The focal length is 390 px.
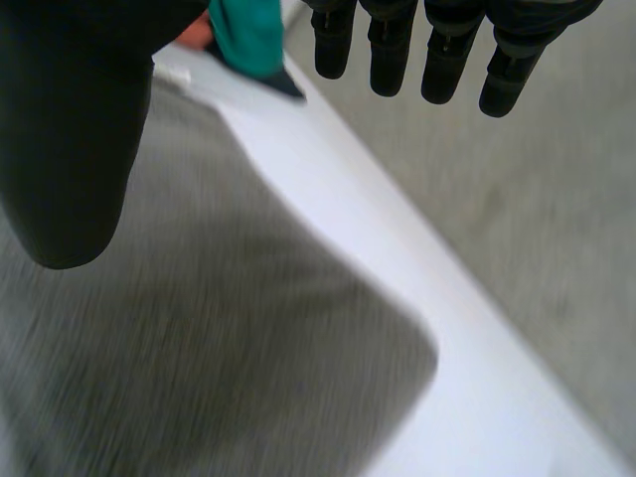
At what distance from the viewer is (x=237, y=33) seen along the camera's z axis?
469mm

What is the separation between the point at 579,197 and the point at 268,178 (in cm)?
44.7

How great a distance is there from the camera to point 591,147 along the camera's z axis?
537mm

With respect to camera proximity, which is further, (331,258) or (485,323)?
(485,323)

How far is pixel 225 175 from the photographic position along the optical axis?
1.080 feet

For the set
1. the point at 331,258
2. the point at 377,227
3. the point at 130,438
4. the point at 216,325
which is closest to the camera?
the point at 130,438

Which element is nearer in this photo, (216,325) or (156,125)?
(216,325)

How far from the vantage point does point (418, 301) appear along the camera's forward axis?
0.416 m

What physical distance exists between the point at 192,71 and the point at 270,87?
0.498 feet

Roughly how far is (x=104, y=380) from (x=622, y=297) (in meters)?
0.605

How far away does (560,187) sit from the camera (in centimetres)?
55.8

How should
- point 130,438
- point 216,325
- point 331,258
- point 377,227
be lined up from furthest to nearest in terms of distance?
point 377,227
point 331,258
point 216,325
point 130,438

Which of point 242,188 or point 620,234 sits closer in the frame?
point 242,188

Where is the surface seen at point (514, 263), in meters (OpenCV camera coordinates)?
(0.303, 0.043, 0.592)

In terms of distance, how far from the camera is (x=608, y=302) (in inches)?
20.50

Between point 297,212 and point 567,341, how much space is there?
1.469 feet

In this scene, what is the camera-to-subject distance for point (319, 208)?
1.348 feet

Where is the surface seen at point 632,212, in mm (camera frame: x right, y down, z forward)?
(417, -30, 508)

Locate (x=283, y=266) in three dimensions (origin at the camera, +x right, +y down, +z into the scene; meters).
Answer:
(-0.023, 0.024, 0.294)

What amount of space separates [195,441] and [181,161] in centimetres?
20.5

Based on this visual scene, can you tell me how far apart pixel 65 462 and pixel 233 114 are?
0.358m

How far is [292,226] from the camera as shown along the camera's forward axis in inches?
13.59

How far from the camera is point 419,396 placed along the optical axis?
0.299m
